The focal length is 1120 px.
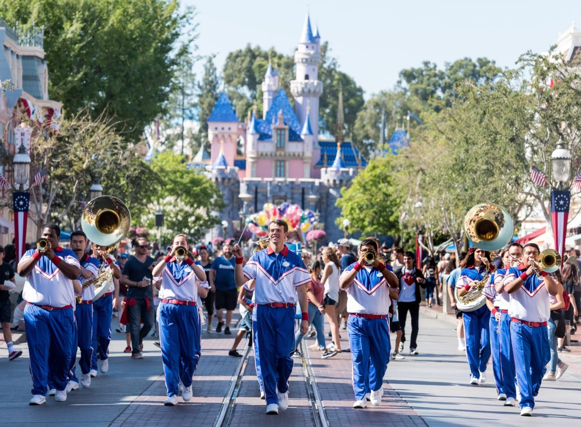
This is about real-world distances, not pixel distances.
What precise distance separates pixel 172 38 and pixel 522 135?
732 inches

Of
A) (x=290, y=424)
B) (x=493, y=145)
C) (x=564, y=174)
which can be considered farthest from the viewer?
(x=493, y=145)

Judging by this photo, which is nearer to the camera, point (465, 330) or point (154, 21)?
point (465, 330)

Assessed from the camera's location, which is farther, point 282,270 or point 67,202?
point 67,202

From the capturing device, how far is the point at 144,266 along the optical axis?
1588 centimetres

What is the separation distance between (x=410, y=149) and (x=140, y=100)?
11787 mm

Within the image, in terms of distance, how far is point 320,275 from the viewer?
18734 mm

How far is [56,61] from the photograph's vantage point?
41.9 metres

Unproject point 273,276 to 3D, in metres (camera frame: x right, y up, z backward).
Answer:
(-0.16, -0.60, -10.61)

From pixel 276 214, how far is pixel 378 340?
1933 inches

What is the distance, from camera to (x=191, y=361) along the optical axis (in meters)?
11.3

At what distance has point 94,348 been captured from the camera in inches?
517

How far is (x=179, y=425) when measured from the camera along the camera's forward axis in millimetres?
9719

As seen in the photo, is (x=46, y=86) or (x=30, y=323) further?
(x=46, y=86)

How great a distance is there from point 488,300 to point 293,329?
95.2 inches

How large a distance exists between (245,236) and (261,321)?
223 feet

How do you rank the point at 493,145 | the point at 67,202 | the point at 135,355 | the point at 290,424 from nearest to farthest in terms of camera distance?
the point at 290,424
the point at 135,355
the point at 493,145
the point at 67,202

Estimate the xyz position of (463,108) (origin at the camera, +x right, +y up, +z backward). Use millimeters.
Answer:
(5160, 3134, -33469)

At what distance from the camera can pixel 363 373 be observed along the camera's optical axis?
36.1ft

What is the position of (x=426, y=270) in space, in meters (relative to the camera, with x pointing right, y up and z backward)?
(4.11, -1.73, -33.78)

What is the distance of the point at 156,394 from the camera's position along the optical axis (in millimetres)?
11930

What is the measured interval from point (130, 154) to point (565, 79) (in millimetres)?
16556

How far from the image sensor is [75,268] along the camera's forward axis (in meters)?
10.9
